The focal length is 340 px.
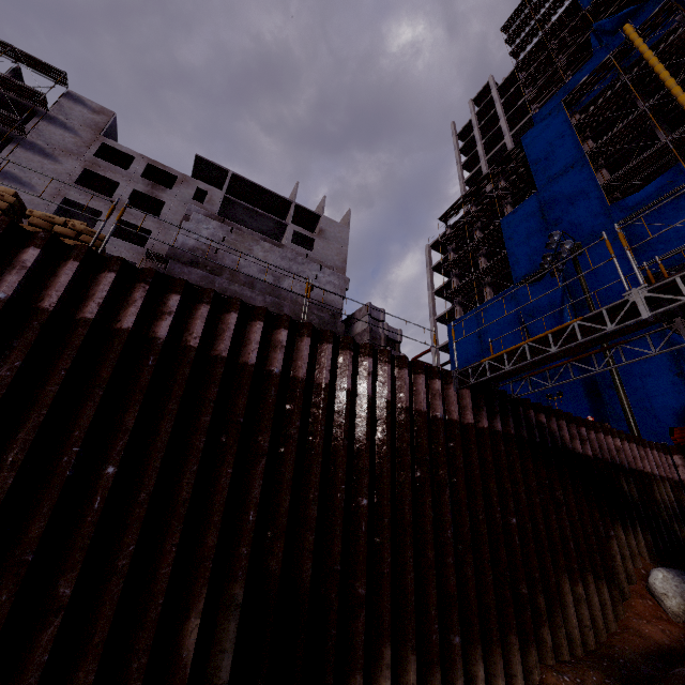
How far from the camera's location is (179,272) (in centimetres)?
682

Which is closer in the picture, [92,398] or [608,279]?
[92,398]

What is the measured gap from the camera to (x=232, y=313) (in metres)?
6.34

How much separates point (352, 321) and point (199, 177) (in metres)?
41.0

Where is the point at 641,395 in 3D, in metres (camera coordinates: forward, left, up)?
(19.39, -16.94, -3.00)

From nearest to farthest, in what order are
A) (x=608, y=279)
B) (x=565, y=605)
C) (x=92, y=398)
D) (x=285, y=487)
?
(x=92, y=398) < (x=285, y=487) < (x=565, y=605) < (x=608, y=279)

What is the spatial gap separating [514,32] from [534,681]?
68.9 metres

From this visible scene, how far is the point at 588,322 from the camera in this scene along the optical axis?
21.3 feet

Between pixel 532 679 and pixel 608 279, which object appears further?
pixel 608 279

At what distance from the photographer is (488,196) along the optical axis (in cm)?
3981

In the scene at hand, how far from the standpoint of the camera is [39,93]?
99.5ft

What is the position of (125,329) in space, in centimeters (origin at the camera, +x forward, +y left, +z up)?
(532, 337, 21)

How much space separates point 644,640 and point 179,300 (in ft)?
39.7

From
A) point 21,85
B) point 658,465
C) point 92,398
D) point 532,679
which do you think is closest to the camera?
point 92,398

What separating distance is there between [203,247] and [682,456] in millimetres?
17761

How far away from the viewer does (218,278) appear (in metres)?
7.22

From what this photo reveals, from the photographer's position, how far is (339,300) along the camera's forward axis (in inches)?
344

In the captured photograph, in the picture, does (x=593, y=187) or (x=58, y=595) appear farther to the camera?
(x=593, y=187)

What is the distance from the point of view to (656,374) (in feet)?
62.6

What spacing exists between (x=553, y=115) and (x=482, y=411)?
35.8 metres

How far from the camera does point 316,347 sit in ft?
23.4

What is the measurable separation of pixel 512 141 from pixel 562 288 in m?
29.9

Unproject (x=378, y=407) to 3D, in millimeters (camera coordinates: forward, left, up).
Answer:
(7277, -762, -1376)
